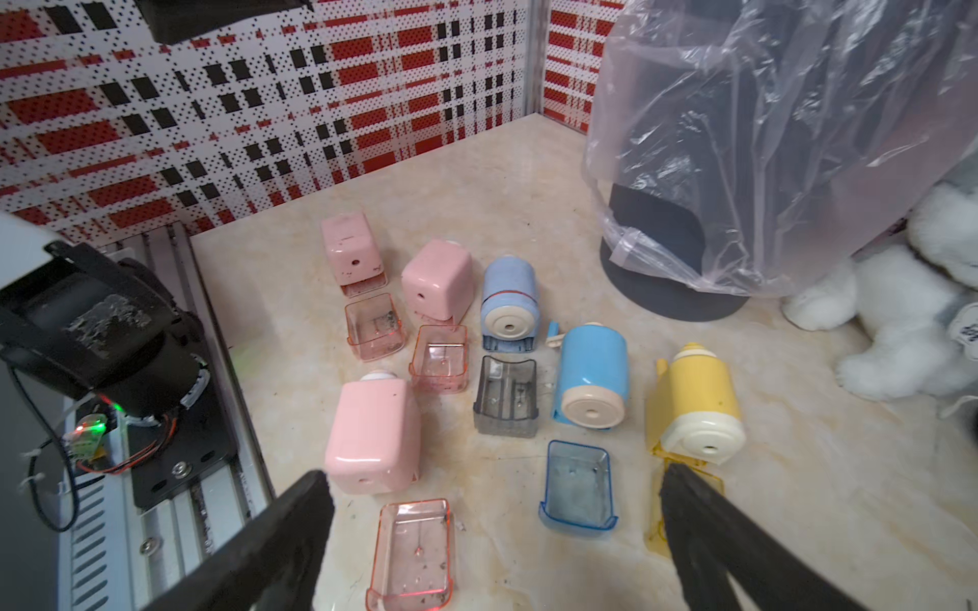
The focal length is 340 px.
How far sideways must you move the gripper to be aligned with the pink tray at (412, 550)? left by 6 centimeters
What forward advance puts the fingertips level with the pink tray at (412, 550)? about 9 centimeters
Does the hand have to go higher or lower in its camera image to point at the pink tray at (412, 550)? down
